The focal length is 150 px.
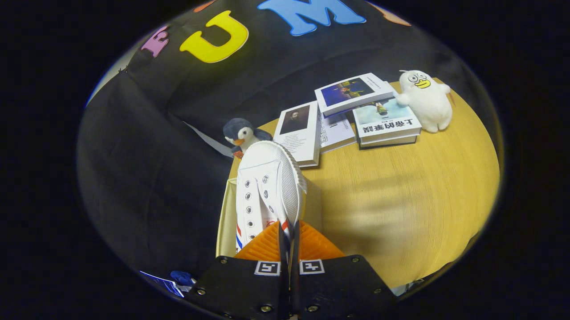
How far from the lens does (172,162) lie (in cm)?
74.7

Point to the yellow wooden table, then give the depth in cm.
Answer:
(400, 199), 25.7 cm

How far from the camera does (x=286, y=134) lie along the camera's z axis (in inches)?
19.15

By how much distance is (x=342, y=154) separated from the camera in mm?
405

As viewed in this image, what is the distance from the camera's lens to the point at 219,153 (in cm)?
104.5

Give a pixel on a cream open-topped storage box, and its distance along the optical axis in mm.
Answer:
(226, 218), 311 mm

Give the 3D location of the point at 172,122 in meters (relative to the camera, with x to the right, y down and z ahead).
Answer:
(-0.827, -0.355, 0.741)

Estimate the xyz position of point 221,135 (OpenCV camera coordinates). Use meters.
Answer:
(-0.492, -0.256, 0.973)

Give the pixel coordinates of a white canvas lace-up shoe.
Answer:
(267, 186)

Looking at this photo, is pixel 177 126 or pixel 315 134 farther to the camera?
pixel 177 126

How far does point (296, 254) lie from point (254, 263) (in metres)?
0.032

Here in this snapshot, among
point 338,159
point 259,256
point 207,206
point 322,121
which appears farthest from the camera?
point 207,206

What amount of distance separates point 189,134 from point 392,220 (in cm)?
120.1

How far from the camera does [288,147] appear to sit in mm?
444

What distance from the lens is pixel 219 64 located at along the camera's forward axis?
473mm

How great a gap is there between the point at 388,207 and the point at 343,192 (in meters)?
0.127

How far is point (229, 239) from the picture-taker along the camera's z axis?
0.948ft

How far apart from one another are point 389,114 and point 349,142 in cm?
15.3

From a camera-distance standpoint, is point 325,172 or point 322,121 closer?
point 325,172

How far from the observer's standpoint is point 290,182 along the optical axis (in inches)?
5.60
